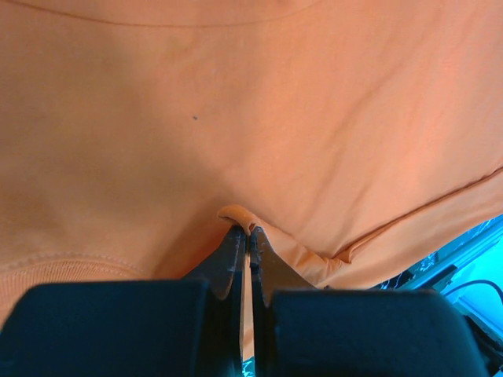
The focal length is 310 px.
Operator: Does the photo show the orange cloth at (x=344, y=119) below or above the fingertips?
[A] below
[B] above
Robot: B
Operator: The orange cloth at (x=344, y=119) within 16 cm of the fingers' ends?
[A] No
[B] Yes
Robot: B
